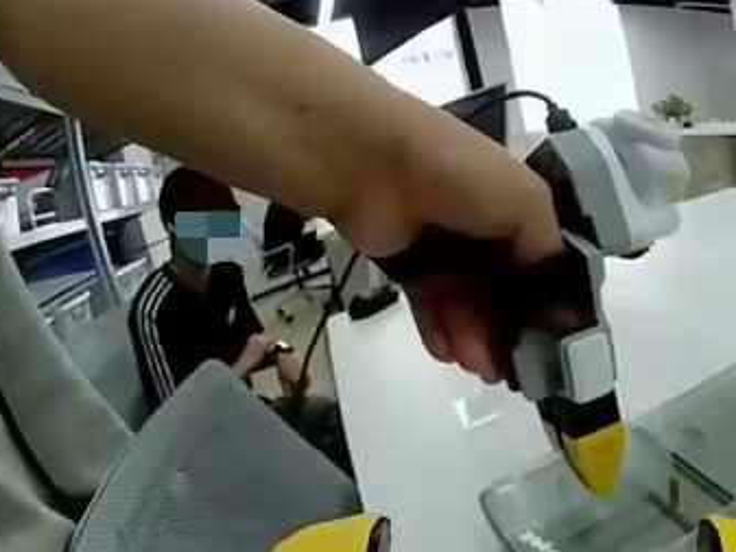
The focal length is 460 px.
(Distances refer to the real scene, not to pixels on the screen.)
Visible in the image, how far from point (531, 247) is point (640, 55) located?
574.3cm

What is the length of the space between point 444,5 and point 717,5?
6048mm

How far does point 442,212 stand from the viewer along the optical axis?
18.5 centimetres

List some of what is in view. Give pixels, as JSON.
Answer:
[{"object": "person", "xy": [208, 310]}, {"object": "grey mesh chair", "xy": [164, 529]}]

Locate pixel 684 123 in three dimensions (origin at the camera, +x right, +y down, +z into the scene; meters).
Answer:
(2.747, -1.508, 3.321)

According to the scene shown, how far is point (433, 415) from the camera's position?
1.456 feet

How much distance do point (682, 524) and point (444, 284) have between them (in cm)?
21.2

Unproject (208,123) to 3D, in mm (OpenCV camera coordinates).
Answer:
(-68, -60, 171)

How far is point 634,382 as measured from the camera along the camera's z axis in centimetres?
36.5

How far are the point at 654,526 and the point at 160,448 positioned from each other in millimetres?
322

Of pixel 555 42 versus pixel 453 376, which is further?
pixel 555 42

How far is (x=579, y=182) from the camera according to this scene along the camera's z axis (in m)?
0.184

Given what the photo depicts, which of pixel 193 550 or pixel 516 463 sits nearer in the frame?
pixel 193 550

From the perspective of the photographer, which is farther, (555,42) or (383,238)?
(555,42)

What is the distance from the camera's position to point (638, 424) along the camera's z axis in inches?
10.20

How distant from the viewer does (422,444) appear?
0.405 metres

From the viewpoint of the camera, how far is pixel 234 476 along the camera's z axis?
0.301 metres

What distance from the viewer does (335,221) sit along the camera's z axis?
204mm
